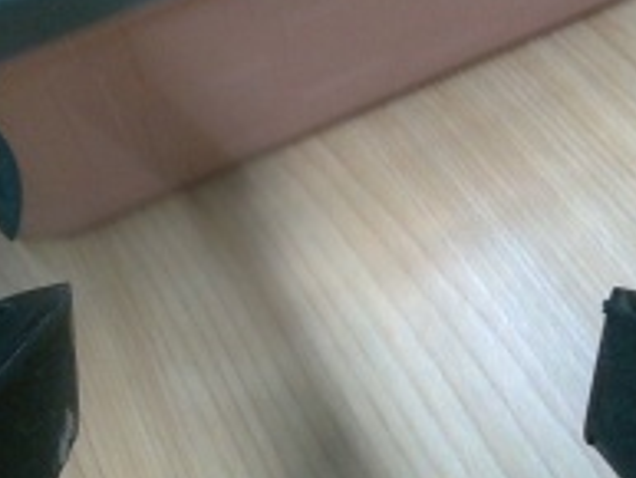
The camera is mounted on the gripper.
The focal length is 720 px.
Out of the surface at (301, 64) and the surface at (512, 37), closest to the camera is the surface at (301, 64).
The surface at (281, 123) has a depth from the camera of 22.7 centimeters.
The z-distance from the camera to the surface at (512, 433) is 17.6 centimeters.
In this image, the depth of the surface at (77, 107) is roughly 18.5 centimeters.
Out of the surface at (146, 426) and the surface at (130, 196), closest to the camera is the surface at (146, 426).
